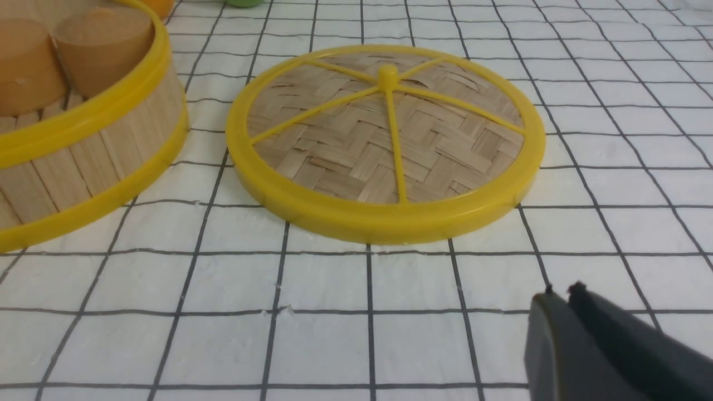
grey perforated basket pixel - Grey perforated basket not found
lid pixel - (x=384, y=133)
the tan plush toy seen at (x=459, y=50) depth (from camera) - No tan plush toy in this image
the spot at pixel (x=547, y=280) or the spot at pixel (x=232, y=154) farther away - The spot at pixel (x=232, y=154)
